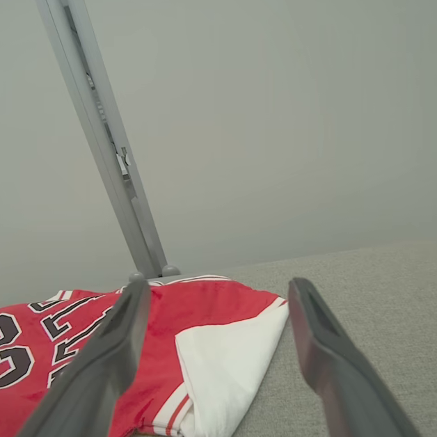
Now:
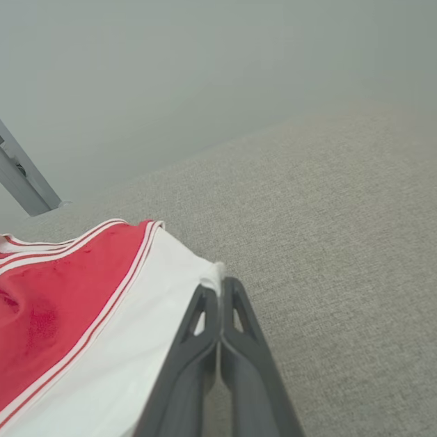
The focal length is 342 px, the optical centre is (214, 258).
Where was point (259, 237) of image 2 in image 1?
[397, 344]
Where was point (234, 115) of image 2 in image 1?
[338, 223]
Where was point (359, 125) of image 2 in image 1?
out of view
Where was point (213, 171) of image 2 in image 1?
[341, 276]
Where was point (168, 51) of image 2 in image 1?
[294, 165]
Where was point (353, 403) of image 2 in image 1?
out of view
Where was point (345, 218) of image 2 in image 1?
out of view
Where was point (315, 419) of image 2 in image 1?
out of view
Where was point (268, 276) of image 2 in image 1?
[412, 380]
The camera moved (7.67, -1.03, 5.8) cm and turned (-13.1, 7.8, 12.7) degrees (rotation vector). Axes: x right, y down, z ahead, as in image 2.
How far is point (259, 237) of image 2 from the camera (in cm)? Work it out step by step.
Match in image 1: (397, 344)
Lens distortion: small
With the camera's turn undone = (397, 344) rotated by (13.1, -7.8, -12.7) degrees = (343, 228)
Shift in x = 343 − 259 = 84 px
Pixels from centre = 343 − 214 = 129 px
Depth = (focal length × move right − pixels from centre × move ahead) ÷ shift = (342 × 7.67 − 129 × 5.8) ÷ 84 = (2623.14 − 748.2) ÷ 84 = 1874.94 ÷ 84 = 22.3 cm
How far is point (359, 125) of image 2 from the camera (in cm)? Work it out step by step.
Match in image 1: out of view, so can't triangulate
Estimated depth ≈ 29.3 cm
